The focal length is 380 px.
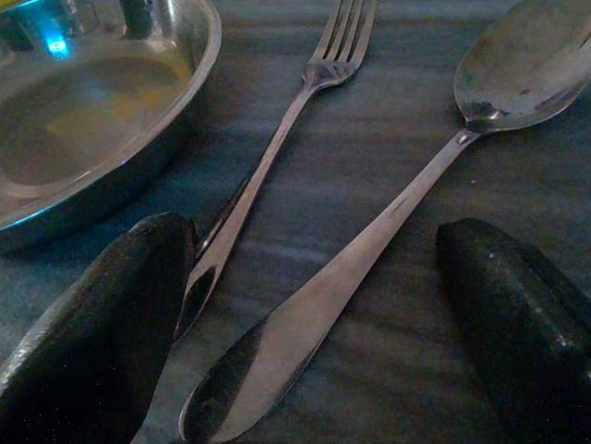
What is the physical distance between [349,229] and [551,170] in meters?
0.06

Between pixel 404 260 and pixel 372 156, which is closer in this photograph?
pixel 404 260

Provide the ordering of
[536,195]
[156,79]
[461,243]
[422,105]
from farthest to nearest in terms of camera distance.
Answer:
[156,79], [422,105], [536,195], [461,243]

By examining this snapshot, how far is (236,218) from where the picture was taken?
0.368 feet

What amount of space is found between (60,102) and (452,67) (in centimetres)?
17.1

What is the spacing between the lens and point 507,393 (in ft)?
0.22

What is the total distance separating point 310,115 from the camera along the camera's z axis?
0.453 feet

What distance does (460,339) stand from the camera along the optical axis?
87 millimetres

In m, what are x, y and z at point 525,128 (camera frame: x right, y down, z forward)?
(0.073, -0.027, 0.117)

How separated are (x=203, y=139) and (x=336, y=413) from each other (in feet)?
0.34

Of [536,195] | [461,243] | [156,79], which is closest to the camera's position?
[461,243]

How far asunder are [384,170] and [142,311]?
0.265 ft

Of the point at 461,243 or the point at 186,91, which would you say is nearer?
the point at 461,243

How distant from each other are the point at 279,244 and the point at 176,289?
3.4 centimetres

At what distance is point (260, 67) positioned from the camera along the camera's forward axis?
0.519ft

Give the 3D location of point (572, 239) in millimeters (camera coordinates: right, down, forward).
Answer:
(72, 6, 96)

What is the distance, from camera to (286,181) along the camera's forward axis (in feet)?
0.40

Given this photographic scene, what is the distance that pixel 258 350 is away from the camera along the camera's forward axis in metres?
0.09

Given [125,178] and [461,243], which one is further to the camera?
[125,178]

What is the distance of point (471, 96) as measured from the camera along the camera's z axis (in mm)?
121

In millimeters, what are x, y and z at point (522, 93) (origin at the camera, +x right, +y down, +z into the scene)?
(71, -38, 116)

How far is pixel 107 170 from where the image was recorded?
97 mm

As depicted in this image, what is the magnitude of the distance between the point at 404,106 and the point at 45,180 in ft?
0.45
